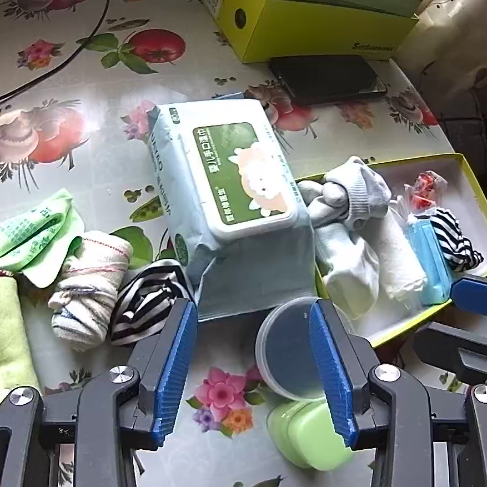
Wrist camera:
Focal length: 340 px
Since the black phone won't move, the wipes pack must go to the right in the image to meet it.
the black phone is the destination; in depth from the camera, the wipes pack goes farther
Toward the wipes pack, the black phone must move in the image in this vertical direction: down.
